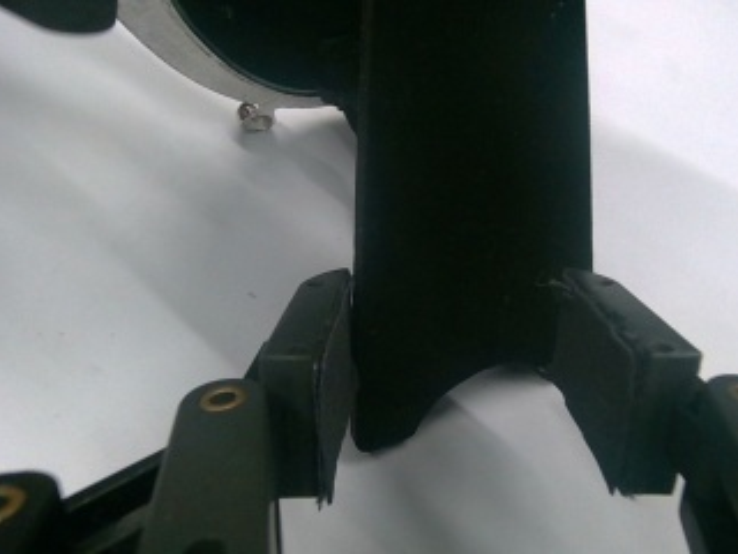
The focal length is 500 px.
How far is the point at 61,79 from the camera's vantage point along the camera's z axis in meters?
0.189

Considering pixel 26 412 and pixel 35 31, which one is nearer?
pixel 26 412

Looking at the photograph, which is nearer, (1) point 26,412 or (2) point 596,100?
(1) point 26,412

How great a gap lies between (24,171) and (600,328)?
0.171 metres

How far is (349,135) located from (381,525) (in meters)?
0.128

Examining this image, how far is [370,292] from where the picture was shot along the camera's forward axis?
91 mm

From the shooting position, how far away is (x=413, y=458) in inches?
4.69

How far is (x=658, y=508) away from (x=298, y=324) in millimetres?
102

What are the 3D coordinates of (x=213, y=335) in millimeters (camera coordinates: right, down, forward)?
(-40, 15, 135)

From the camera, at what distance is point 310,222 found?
0.158 meters

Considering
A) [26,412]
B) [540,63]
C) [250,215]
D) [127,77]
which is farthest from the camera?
[127,77]

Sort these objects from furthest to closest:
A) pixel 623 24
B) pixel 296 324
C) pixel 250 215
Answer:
pixel 623 24 → pixel 250 215 → pixel 296 324

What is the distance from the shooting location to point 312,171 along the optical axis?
170 millimetres

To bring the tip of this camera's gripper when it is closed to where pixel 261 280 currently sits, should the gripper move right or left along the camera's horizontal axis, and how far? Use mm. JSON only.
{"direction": "left", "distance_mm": 48}

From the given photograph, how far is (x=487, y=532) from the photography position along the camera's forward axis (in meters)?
0.111

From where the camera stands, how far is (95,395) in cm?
12.4

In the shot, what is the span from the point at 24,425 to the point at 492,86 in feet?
0.413

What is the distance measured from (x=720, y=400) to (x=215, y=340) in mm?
112

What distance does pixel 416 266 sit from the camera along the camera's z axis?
0.310 feet

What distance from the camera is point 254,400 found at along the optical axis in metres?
0.065

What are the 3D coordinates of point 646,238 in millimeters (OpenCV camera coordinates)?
(95, -13, 163)

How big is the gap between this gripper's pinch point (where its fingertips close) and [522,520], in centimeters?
5.2

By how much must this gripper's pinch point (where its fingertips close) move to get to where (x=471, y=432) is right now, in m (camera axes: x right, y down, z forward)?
(0.007, 0.032, 0.012)

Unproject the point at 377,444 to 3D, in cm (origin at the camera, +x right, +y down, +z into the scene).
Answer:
(0.2, 3.8, 11.4)

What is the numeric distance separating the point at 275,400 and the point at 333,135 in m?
0.132

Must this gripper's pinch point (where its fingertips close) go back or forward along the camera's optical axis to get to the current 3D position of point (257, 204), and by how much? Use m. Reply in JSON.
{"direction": "forward", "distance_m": 0.050}

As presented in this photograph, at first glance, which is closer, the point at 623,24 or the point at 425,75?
the point at 425,75
